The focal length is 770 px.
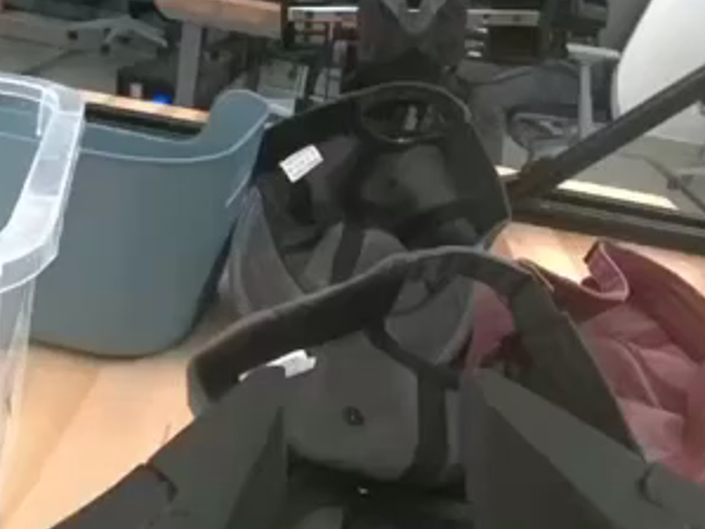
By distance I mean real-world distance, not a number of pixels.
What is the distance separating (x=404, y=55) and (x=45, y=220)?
0.37m

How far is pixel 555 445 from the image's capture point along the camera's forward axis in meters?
0.08

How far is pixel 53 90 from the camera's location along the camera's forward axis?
0.992ft

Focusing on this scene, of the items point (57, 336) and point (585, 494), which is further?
point (57, 336)

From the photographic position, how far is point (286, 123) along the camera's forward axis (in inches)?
21.66

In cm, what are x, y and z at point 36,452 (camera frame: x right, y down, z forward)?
(-13.9, 8.3, 32.7)

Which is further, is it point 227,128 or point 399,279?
point 227,128

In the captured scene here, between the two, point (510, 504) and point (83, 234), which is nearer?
point (510, 504)

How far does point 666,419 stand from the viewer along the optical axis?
43.9 centimetres

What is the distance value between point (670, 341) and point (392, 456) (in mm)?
282

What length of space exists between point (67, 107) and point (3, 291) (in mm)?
124

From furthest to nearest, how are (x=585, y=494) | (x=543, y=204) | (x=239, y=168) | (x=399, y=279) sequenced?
(x=543, y=204) > (x=239, y=168) > (x=399, y=279) > (x=585, y=494)

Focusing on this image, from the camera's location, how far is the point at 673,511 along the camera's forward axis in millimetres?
66

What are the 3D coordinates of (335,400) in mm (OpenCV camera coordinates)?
(-7, 55, 312)

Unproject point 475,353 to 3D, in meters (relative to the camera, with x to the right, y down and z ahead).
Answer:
(0.065, 0.048, 0.416)

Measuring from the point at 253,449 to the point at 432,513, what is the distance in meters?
0.27

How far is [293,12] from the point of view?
54.0cm

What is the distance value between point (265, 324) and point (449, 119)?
14.19 inches

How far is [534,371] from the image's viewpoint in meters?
0.32

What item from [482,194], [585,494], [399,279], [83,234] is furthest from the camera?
[482,194]

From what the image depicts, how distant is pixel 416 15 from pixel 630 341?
0.25m

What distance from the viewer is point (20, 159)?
1.116 feet

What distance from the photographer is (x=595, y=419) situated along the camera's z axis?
0.998 ft
